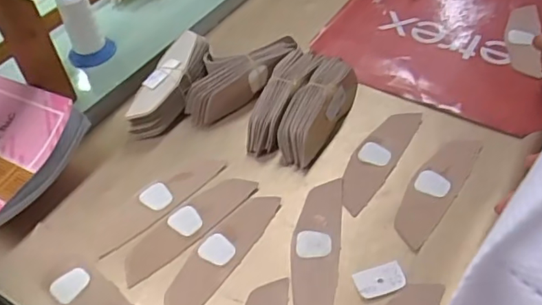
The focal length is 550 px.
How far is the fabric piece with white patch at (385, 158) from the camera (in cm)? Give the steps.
Edges: (420, 113), (351, 215)
True size ≈ 15.4 cm
Size in the image = √((420 − 351)² + (215 − 113)²) = 123 px
Depth = focal length × true size ÷ size in the image = 550 × 15.4 ÷ 123 = 68.9 cm
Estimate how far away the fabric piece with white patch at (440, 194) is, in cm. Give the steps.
Edges: (479, 141), (408, 247)
True size ≈ 15.0 cm
Size in the image = √((479 − 408)² + (247 − 141)²) = 128 px
Depth = focal length × true size ÷ size in the image = 550 × 15.0 ÷ 128 = 64.5 cm
